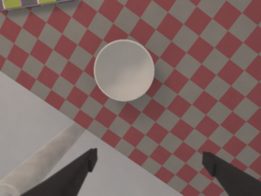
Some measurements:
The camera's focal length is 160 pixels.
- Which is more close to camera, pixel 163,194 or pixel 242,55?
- pixel 242,55
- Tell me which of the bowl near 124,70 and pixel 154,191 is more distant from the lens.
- pixel 154,191
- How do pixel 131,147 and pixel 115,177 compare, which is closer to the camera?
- pixel 131,147
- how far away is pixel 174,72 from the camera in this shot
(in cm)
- 34.6cm
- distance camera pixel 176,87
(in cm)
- 35.2cm
